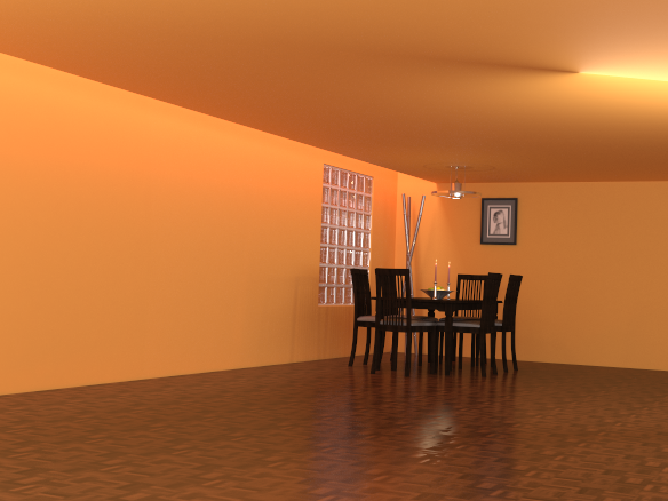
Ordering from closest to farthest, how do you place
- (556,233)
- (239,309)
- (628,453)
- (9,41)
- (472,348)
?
(628,453), (9,41), (239,309), (472,348), (556,233)

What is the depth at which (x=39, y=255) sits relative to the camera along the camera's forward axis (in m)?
5.74

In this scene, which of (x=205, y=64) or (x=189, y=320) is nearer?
(x=205, y=64)

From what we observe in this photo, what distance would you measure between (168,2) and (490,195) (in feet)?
21.2

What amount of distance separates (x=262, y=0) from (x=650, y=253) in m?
6.37

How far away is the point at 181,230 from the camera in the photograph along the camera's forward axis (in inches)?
274

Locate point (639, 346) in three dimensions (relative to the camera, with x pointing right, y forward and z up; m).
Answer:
(2.79, 9.23, -0.87)

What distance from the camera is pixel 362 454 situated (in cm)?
402

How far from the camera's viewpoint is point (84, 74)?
17.5 ft

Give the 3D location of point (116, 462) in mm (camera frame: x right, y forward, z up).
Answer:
(-779, 3653, -759)

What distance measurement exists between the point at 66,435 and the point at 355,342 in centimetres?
423

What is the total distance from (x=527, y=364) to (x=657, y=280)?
1392mm

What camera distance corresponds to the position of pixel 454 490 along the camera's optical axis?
3.38 m

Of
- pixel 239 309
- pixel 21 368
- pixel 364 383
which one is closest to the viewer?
pixel 21 368

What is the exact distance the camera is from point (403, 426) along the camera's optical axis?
488cm

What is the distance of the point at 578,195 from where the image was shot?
954cm

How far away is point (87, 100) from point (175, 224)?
1.18 meters

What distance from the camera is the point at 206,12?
3.97 meters

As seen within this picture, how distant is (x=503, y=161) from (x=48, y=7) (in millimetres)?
4957

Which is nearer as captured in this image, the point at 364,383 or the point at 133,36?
the point at 133,36

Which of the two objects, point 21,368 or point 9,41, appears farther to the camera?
point 21,368

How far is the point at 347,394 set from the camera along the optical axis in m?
6.20

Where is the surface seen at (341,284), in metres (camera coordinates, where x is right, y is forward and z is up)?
(0.07, 9.26, -0.31)
